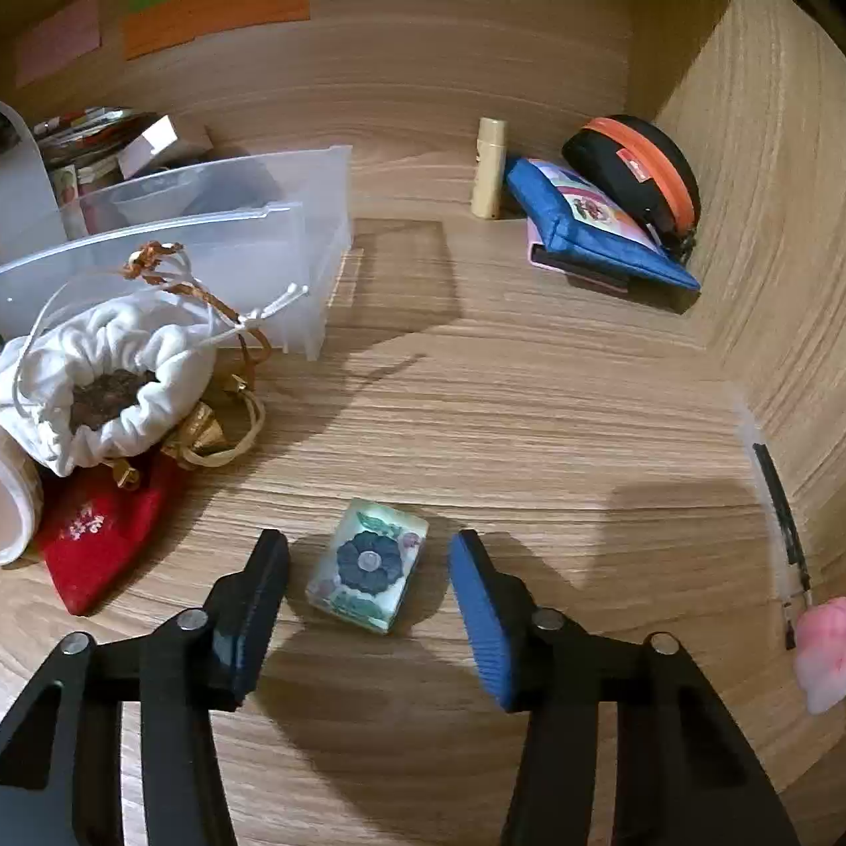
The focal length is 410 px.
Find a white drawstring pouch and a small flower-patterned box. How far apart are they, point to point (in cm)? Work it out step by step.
White drawstring pouch: pixel (164, 333), depth ≈ 11.8 cm
Small flower-patterned box: pixel (359, 579), depth ≈ 11.4 cm
Offset in the image plane ≈ 9.8 cm
Depth offset = 11.8 - 11.4 = 0.4 cm
Straight-line distance = sqrt(offset in the image plane^2 + depth offset^2) = sqrt(9.8^2 + 0.4^2) = 9.8 cm
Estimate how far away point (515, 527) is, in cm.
13.4
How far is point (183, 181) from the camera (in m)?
0.26
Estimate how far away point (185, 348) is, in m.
0.12
